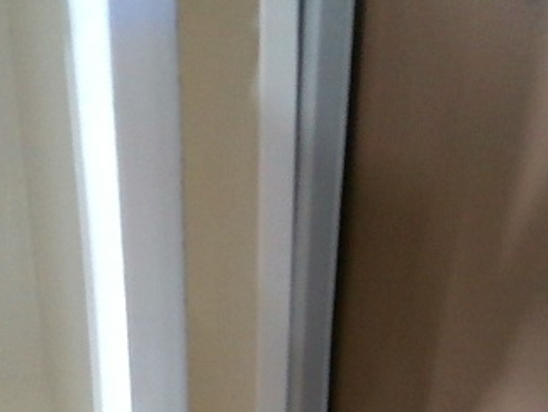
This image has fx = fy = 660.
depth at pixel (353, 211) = 22.3 cm
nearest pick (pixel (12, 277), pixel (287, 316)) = pixel (287, 316)
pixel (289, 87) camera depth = 21.0 cm
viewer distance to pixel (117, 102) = 11.2 cm
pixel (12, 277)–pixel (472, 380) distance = 35.8 cm
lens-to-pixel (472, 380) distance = 17.1 cm
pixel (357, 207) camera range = 22.1 cm
